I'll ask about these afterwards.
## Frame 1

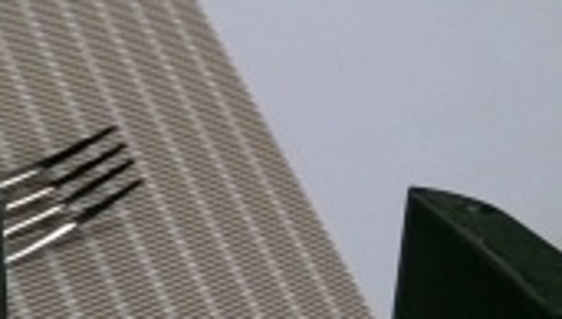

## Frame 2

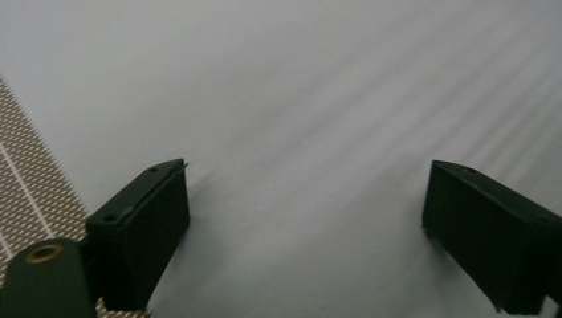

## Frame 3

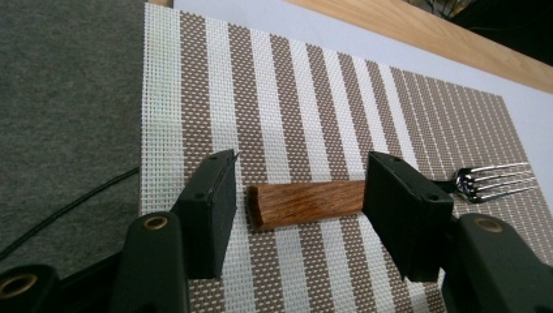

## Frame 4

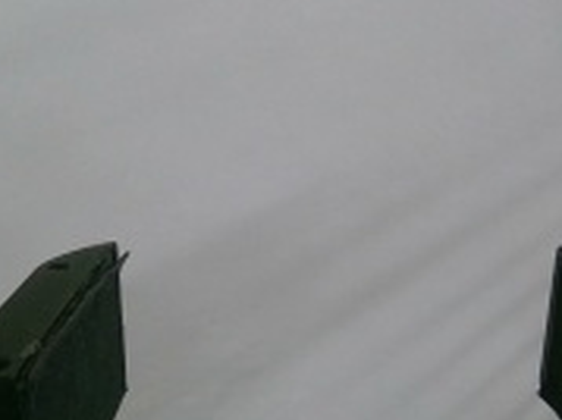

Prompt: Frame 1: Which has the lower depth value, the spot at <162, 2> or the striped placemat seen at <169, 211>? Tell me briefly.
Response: It's the striped placemat seen at <169, 211>.

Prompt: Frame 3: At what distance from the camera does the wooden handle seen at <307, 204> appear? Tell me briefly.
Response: Maybe 12 centimetres.

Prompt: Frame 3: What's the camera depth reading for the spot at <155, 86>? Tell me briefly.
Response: Around 11 centimetres.

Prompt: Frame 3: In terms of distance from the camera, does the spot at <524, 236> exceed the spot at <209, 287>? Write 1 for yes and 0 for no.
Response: 1

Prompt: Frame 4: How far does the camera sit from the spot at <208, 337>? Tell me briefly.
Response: 16 centimetres or so.

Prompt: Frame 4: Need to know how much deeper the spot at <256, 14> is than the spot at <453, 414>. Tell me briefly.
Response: Roughly 5 centimetres farther from the camera.

